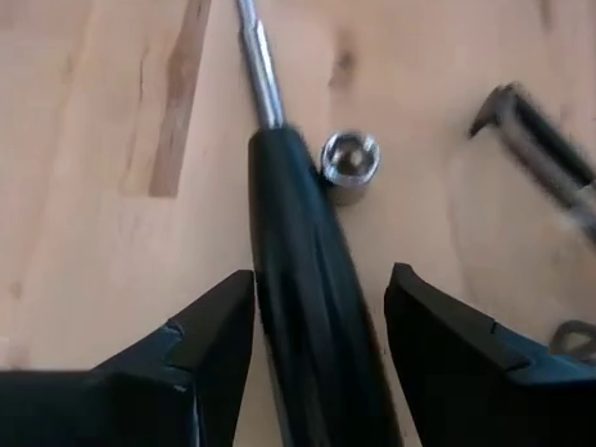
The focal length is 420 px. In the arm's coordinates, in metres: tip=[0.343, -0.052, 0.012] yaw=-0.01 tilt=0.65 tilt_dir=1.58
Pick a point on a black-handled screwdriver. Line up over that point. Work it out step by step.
Black-handled screwdriver: at (307, 307)
Where the gripper would land: (323, 292)
Offset right in the picture: about -0.004 m
Offset up in the picture: about -0.005 m
Picture right, in the arm's axes = (cos(yaw), sin(yaw)) = (cos(-0.01), sin(-0.01)) = (1.000, -0.010)
Picture up, in the arm's axes = (-sin(yaw), cos(yaw)) = (0.010, 1.000)
Move = offset right * picture right + offset up * picture up = -0.004 * (1.000, -0.010) + (-0.005) * (0.010, 1.000) = (-0.004, -0.005) m
Goal = tip + move = (0.343, -0.052) + (-0.004, -0.005) = (0.339, -0.057) m
Length of the move = sqrt((-0.004)^2 + (-0.005)^2) = 0.006 m
Lined up before the move (within 0.02 m)? 0.006 < 0.02, so yes
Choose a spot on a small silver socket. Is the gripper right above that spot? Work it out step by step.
Small silver socket: at (348, 158)
Where the gripper would land: (323, 292)
Offset right in the picture: about 0.008 m
Offset up in the picture: about 0.036 m
Picture right, in the arm's axes = (cos(yaw), sin(yaw)) = (cos(-0.01), sin(-0.01)) = (1.000, -0.010)
Picture up, in the arm's axes = (-sin(yaw), cos(yaw)) = (0.010, 1.000)
Move = offset right * picture right + offset up * picture up = 0.008 * (1.000, -0.010) + 0.036 * (0.010, 1.000) = (0.008, 0.036) m
Goal = tip + move = (0.343, -0.052) + (0.008, 0.036) = (0.351, -0.016) m
Length of the move = sqrt(0.008^2 + 0.036^2) = 0.037 m
Lined up (within 0.02 m)? 0.037 >= 0.02, so no
